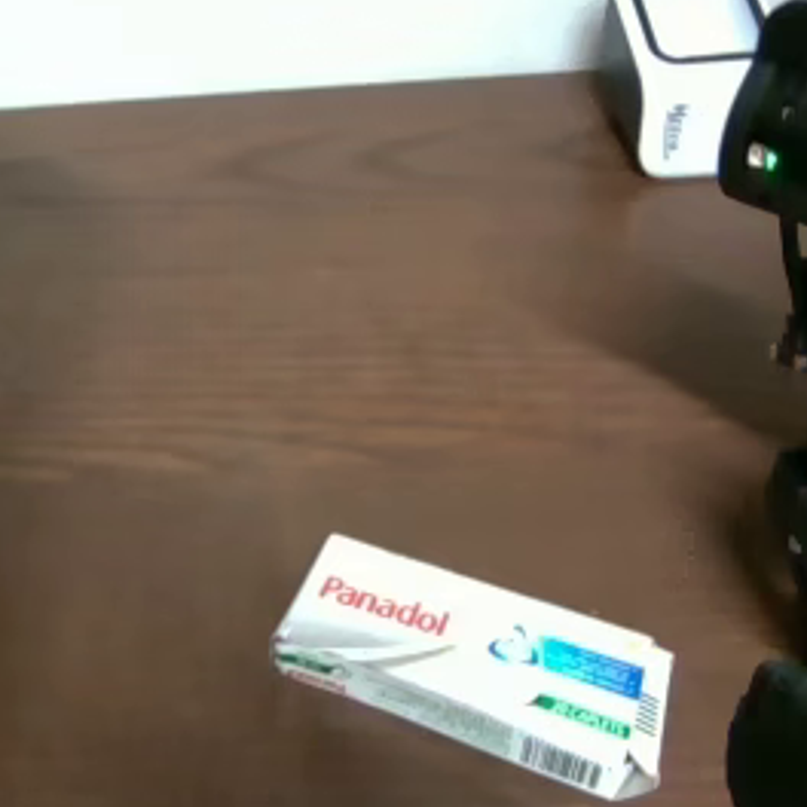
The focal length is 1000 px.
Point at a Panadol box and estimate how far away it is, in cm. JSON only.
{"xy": [536, 683], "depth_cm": 32.7}
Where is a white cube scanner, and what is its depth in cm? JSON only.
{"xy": [686, 4], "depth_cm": 56.1}
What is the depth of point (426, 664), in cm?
33.5
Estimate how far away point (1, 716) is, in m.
0.355
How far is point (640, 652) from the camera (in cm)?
33.3
